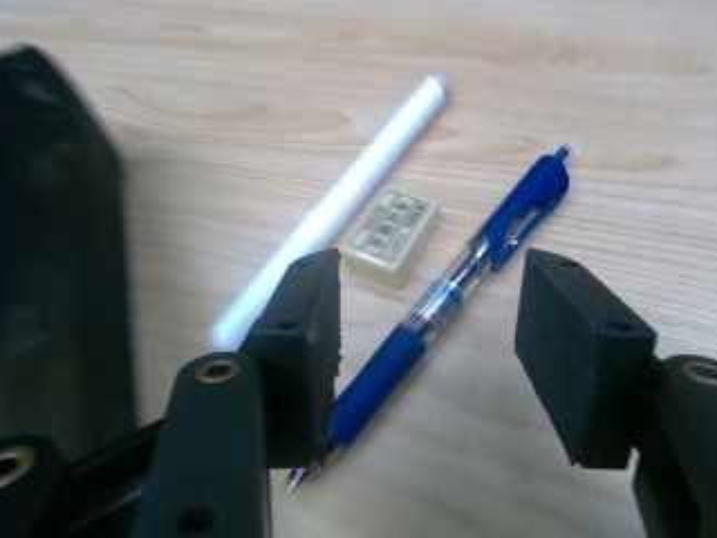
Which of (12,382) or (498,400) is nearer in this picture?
(12,382)

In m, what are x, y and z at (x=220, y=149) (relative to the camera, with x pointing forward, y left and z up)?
(0.226, 0.063, 0.055)

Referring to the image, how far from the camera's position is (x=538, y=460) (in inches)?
5.12

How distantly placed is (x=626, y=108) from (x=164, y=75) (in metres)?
0.231

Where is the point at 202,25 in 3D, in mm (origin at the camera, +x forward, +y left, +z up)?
(291, 92, 144)

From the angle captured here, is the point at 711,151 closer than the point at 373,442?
No

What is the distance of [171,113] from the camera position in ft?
0.813

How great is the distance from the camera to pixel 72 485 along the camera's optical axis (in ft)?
0.197

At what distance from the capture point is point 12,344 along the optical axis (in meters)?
0.115

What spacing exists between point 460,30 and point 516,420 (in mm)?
195

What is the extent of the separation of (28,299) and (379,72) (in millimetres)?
177

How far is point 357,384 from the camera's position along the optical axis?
0.465 feet

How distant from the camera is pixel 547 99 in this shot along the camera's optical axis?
0.672 ft

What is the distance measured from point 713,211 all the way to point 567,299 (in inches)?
4.78

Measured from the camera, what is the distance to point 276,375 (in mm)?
75

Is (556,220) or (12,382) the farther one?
(556,220)

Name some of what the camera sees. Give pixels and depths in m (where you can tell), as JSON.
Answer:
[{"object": "small pale eraser", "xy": [390, 236], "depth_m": 0.165}, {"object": "table", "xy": [715, 135], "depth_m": 0.178}, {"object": "blue pen", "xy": [447, 308], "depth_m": 0.151}, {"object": "white stick", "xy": [330, 209], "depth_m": 0.179}, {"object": "black mesh pouch", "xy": [10, 292]}]

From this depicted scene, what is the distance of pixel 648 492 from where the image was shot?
6.5 centimetres
